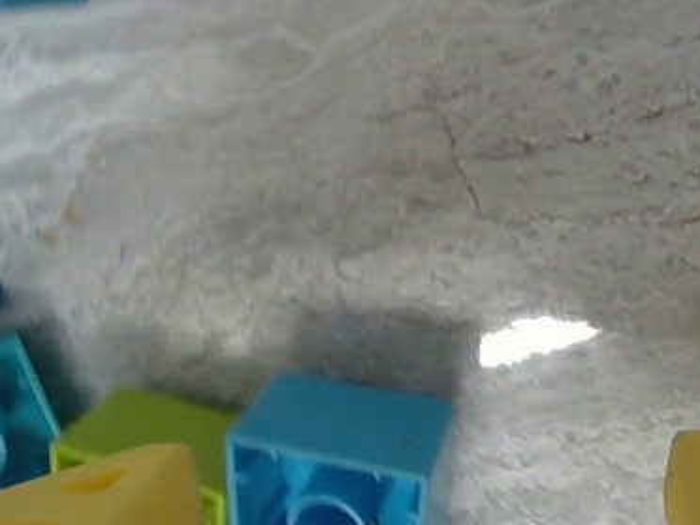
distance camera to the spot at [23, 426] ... 14.6 centimeters.
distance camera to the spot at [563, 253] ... 11.1 centimeters.
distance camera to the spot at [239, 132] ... 12.2 centimeters.
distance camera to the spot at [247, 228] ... 12.8 centimeters.
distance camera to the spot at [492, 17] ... 10.2 centimeters.
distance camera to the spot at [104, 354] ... 14.9 centimeters.
